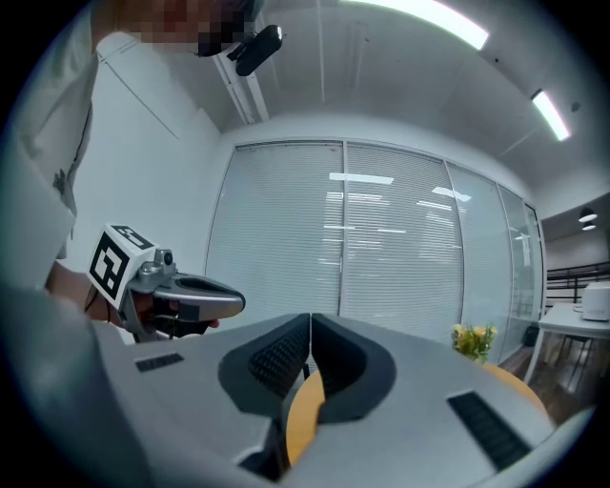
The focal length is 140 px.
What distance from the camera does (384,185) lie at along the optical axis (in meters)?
1.040

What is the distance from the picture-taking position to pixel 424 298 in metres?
0.852

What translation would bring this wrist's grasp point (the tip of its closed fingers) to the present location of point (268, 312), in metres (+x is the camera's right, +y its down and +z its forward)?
(-0.262, 0.447, 0.841)

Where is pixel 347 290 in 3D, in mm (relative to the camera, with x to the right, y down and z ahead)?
(280, 331, 935)

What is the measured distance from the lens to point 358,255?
96.9 cm

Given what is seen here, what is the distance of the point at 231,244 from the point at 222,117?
160.0 cm

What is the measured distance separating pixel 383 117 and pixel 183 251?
238.0 centimetres

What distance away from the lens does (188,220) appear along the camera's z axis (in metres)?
1.077

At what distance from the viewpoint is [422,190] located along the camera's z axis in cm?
99.5

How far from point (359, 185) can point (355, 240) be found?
1.480ft

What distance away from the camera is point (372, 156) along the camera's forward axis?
1.099 metres

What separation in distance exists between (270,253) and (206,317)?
2.987 ft

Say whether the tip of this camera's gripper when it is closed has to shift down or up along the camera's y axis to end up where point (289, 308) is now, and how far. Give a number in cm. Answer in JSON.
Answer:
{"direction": "down", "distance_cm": 40.8}

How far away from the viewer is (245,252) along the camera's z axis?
1045mm

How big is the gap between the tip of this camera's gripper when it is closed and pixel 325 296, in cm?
90.0

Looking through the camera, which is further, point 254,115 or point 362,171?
point 254,115

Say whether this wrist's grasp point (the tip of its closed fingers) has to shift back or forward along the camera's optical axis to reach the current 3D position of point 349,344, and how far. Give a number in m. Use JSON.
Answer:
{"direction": "back", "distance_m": 0.044}

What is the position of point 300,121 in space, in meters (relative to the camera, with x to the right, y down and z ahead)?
(-0.057, -1.242, 1.233)

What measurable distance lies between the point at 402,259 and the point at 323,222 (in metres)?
0.641

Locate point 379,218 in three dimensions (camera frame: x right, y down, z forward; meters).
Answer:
(0.547, -0.172, 0.998)

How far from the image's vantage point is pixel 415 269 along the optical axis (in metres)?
0.902

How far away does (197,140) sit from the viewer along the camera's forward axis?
1045mm

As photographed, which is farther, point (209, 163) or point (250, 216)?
point (209, 163)

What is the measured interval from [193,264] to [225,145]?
128.1 centimetres

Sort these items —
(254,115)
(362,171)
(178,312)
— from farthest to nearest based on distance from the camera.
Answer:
(254,115) > (362,171) > (178,312)

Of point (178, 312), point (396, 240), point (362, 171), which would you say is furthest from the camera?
point (362, 171)

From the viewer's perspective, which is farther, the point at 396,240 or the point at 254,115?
the point at 254,115
